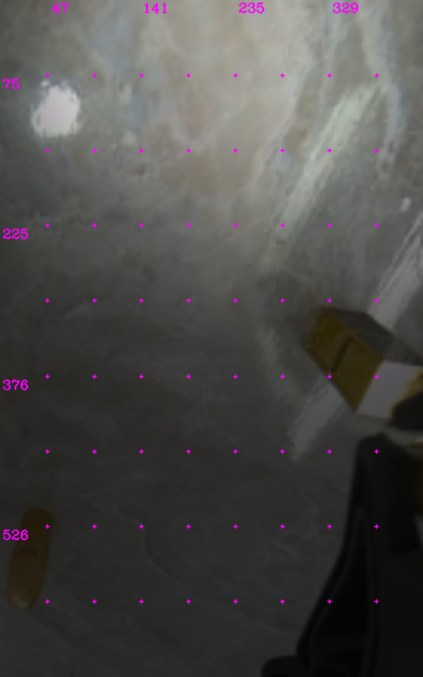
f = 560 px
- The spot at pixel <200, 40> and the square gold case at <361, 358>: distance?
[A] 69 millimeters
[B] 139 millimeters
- B
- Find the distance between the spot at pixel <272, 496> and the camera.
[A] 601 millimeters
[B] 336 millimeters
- B
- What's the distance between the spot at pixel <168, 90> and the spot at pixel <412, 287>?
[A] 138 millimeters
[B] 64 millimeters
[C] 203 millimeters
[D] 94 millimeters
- A
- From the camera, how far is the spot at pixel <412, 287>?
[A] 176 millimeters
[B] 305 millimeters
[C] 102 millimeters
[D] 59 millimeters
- B
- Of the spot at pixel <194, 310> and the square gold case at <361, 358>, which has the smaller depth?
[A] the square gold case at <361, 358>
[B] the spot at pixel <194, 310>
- A
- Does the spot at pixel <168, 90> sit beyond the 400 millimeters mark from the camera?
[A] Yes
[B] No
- B
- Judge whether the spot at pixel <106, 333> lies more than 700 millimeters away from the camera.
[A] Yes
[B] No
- B
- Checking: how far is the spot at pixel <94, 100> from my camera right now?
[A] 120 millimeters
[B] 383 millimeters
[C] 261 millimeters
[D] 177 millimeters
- C
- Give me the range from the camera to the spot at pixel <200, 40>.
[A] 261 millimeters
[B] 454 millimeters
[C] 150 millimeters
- A
